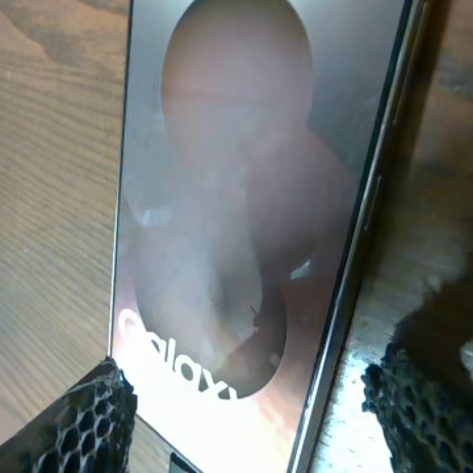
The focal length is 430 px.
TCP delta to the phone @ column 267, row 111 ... 0.2 inches to the right, then 2.3 inches up, then 0.8 inches forward
